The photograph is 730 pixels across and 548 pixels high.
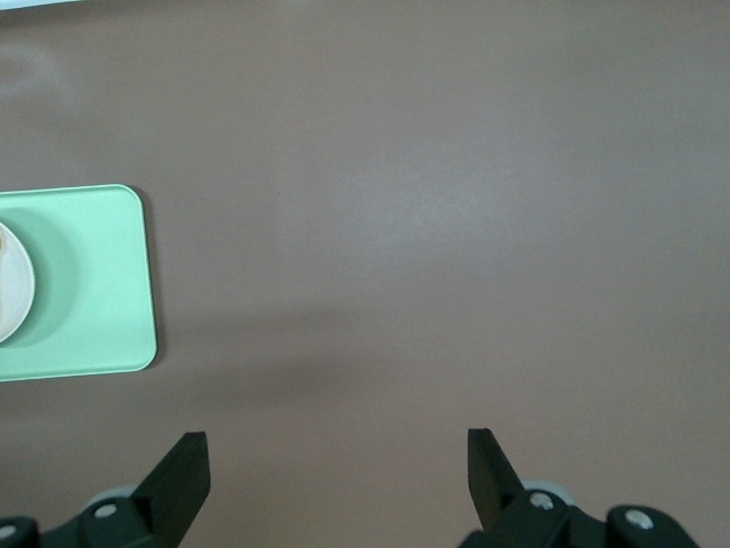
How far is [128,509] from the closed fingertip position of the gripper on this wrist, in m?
0.076

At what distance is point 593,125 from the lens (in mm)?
619

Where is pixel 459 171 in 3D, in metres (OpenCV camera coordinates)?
(0.128, -0.146, 0.621)

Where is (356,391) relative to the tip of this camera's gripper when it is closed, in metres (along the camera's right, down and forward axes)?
(-0.006, 0.107, 0.474)

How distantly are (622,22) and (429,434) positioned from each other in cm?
64.4

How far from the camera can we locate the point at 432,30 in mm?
609

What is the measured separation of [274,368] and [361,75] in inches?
16.93

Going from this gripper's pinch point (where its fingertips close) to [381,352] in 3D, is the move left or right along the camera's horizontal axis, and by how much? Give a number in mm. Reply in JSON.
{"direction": "right", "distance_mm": 30}

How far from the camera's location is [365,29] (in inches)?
23.94

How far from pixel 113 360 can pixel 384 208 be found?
0.445 metres

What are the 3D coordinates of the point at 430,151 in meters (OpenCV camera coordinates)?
(0.088, -0.175, 0.619)

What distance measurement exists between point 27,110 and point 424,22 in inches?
22.28

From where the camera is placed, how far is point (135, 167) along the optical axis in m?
0.616

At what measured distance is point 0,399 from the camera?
633 mm

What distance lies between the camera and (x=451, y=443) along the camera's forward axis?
644mm

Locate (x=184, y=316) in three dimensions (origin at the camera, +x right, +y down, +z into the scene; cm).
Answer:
(-26.3, 5.9, 62.9)

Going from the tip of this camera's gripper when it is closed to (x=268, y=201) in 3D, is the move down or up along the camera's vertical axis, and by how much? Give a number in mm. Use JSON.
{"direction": "up", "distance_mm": 164}

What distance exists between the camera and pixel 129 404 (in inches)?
25.03

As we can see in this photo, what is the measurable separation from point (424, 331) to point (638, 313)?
0.312m

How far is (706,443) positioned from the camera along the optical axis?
0.648m

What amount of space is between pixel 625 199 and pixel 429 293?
1.022 feet

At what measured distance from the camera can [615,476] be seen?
0.650 metres
